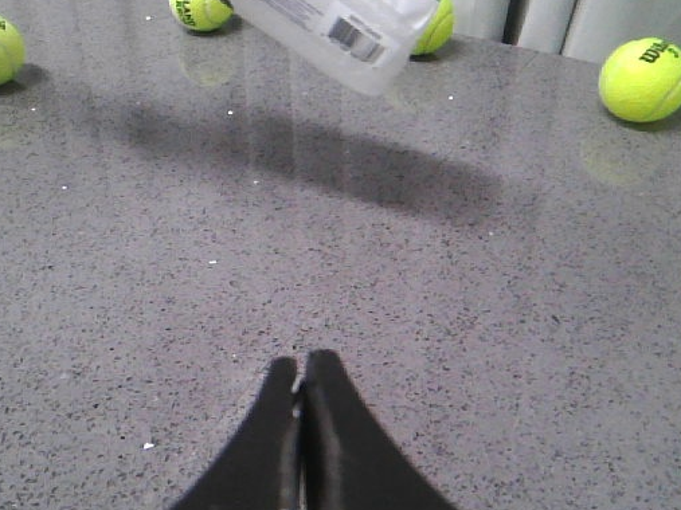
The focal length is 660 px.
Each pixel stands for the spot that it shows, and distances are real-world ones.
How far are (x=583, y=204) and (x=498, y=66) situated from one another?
0.217 m

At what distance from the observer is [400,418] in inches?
13.49

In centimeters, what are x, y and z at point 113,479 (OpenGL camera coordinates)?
(-10.7, -10.6, -31.3)

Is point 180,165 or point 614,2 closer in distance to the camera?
point 180,165

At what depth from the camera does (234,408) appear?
34.4cm

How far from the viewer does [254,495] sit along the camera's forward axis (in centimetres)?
7.3

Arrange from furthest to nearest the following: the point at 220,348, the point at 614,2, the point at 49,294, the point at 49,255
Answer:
the point at 614,2 > the point at 49,255 > the point at 49,294 > the point at 220,348

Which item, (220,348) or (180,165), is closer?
(220,348)

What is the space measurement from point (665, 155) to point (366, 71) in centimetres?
28.0

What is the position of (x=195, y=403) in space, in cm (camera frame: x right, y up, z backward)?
(-7.6, -7.7, -34.6)

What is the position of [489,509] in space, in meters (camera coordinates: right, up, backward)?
(0.066, -0.114, -0.309)

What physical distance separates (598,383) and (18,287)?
34.2 centimetres

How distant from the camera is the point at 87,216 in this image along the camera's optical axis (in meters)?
0.460

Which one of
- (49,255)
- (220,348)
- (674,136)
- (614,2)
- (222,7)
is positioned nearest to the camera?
(220,348)

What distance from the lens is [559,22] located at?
65.4 cm

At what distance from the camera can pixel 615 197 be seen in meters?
0.486

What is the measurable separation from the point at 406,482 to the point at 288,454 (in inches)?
0.61

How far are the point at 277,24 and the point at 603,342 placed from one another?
0.258 meters

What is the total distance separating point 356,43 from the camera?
1.209ft

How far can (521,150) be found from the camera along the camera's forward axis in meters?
0.532

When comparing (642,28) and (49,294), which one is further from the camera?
(642,28)

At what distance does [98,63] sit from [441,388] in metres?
0.484

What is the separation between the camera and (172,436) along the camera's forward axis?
0.331m
